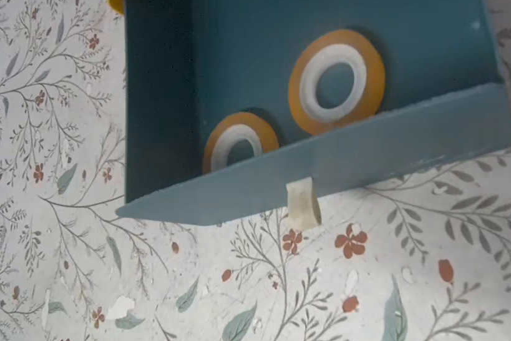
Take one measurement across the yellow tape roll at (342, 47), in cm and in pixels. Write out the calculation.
True size ~ 5.5 cm
Edge pixels: (289, 95), (382, 63)
Apparent size = sqrt((382 - 289)**2 + (95 - 63)**2) = 98 px
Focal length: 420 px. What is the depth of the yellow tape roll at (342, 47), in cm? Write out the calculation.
Distance from the camera = focal length * true size / apparent size = 420 * 5.5 / 98 = 23.6 cm
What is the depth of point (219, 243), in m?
0.267
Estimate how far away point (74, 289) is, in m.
0.342
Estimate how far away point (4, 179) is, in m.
0.437
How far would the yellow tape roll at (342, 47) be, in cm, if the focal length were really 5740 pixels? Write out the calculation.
Distance from the camera = focal length * true size / apparent size = 5740 * 5.5 / 98 = 322.1 cm
